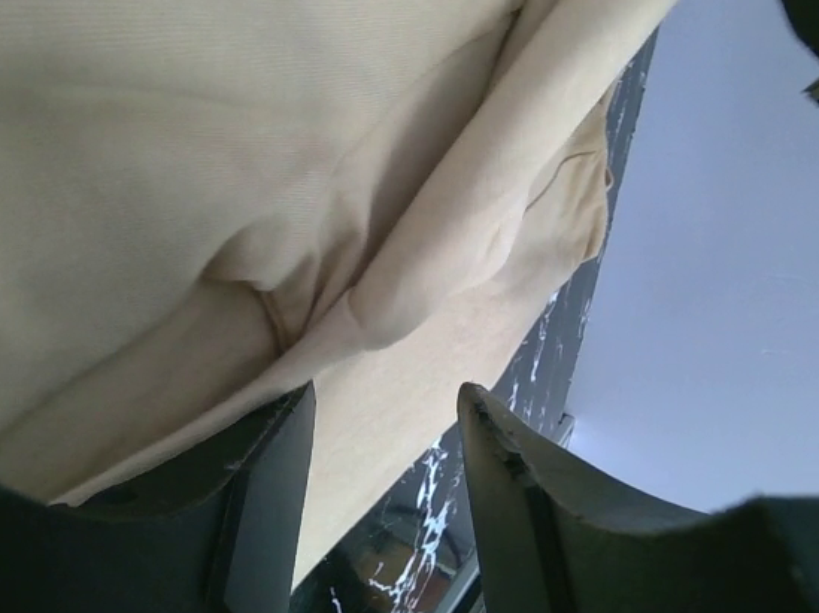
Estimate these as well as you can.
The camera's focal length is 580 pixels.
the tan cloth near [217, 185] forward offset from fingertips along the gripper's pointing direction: 0.8 cm
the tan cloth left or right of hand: left
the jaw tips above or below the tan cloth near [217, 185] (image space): below
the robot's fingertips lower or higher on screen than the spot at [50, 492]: higher
